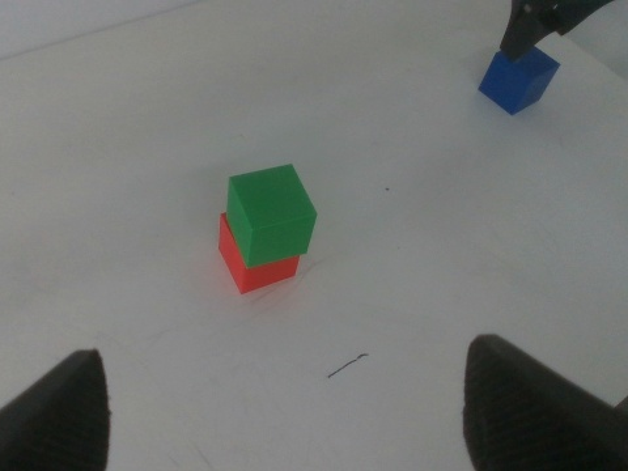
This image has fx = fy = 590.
<question>Point (415, 130) closer than point (318, 359)? (Y/N)</question>
<answer>N</answer>
<question>Which is farther from the spot the photo was taken from, point (501, 314) or point (43, 318)?</question>
<answer>point (501, 314)</answer>
<question>Report the point-to-point distance between point (318, 359) and point (419, 450).</question>
<answer>9.8 cm</answer>
<question>Can you tell me which is farther away, point (419, 450) or point (560, 357)?</question>
<answer>point (560, 357)</answer>
